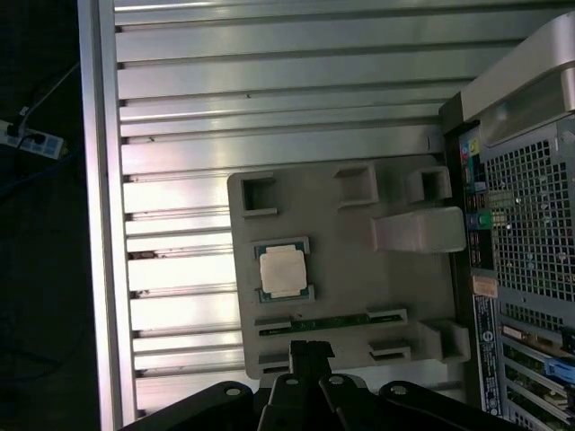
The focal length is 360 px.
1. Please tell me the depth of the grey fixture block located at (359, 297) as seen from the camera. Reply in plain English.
The range from the camera to the grey fixture block located at (359, 297) is 35.9 centimeters.
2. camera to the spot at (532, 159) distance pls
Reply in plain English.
Measured from the camera, the spot at (532, 159) is 25.8 centimeters away.
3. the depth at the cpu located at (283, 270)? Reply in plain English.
The range from the camera to the cpu located at (283, 270) is 34.3 centimeters.
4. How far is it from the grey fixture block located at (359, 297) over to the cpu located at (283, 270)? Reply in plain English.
The real-world distance between the grey fixture block located at (359, 297) and the cpu located at (283, 270) is approximately 8.4 centimeters.
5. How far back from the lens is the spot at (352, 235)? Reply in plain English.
The spot at (352, 235) is at a depth of 36.2 centimeters.
